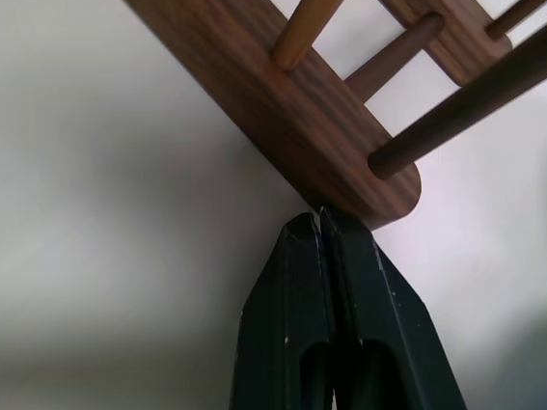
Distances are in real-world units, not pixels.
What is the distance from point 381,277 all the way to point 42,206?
7.1 centimetres

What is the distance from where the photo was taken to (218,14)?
89mm

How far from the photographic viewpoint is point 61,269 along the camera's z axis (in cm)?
8.0

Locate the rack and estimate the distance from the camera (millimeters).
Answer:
[302,108], 86 millimeters

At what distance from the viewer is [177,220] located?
9.1 centimetres

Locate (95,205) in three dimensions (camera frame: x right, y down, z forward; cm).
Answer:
(-4.0, 0.0, 8.5)

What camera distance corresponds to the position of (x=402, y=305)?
0.064m

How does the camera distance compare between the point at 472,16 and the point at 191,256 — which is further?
the point at 472,16

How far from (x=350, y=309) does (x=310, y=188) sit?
0.133ft

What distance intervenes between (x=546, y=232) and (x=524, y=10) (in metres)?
0.084

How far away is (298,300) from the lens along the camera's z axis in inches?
2.48

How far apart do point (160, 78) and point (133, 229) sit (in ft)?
0.140

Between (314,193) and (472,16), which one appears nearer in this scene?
(314,193)

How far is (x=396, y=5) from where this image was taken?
0.516 feet

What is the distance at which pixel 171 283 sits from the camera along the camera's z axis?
87mm

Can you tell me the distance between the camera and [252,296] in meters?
0.067

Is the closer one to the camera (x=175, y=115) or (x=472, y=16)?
(x=175, y=115)

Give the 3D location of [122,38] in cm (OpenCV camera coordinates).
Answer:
(-4.1, -4.5, 10.2)
